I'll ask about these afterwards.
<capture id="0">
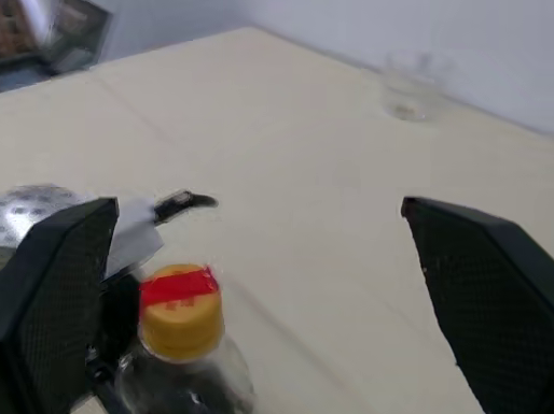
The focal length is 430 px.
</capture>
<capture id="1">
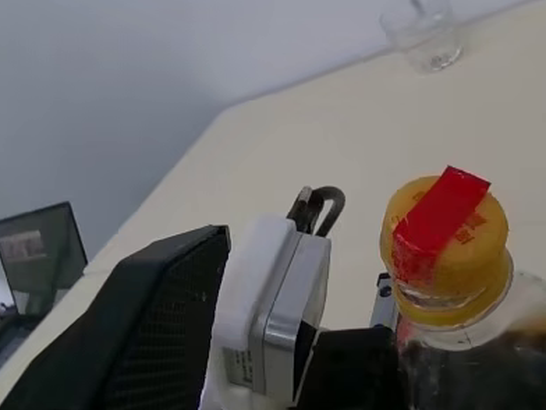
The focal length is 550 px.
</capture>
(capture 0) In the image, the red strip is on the left.
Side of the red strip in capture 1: right.
